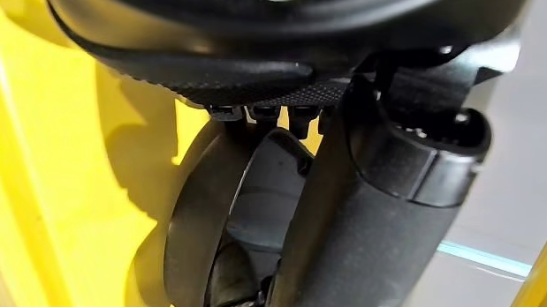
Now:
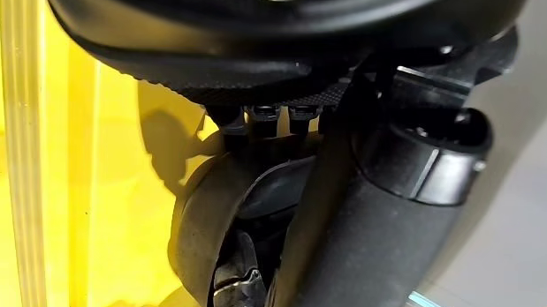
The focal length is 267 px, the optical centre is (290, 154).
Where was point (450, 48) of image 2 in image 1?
on the gripper
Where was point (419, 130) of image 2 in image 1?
on the gripper
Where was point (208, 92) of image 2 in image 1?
on the gripper
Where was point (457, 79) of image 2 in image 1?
on the gripper
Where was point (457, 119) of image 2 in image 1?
on the gripper
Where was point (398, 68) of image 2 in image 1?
on the gripper
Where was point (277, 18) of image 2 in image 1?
on the gripper
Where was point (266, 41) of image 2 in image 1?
on the gripper
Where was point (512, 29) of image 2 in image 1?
on the gripper
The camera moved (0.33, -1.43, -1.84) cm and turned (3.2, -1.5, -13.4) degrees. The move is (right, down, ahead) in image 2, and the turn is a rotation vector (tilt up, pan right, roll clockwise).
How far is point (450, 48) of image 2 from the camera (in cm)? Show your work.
Same point in image 1: it moves with the camera, so can't triangulate
Depth ≈ 5.0 cm
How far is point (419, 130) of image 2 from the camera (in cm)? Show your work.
Same point in image 1: it moves with the camera, so can't triangulate
Depth ≈ 4.9 cm
